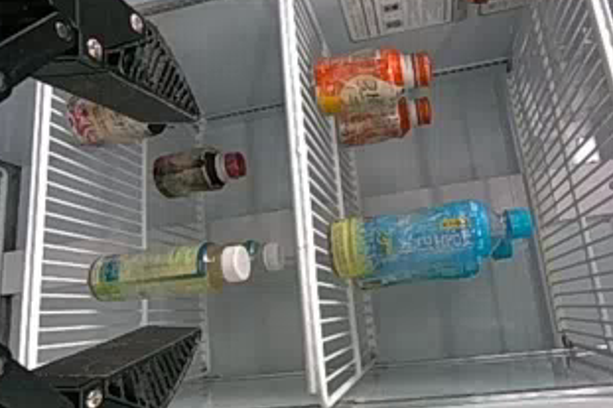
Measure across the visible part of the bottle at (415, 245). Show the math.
Actual size ~ 20.2 cm
Endpoints: (334, 258), (531, 229)
Apparent size = sqrt((531 - 334)**2 + (258 - 229)**2) = 199 px
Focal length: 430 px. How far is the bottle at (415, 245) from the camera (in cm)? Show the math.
Depth = focal length * actual size / apparent size = 430 * 20.2 / 199 = 43.6 cm
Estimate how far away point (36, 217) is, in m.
0.429
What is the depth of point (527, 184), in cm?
67.3
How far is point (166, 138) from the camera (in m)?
0.716
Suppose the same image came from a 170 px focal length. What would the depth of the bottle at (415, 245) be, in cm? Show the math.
Depth = focal length * actual size / apparent size = 170 * 20.2 / 199 = 17.3 cm
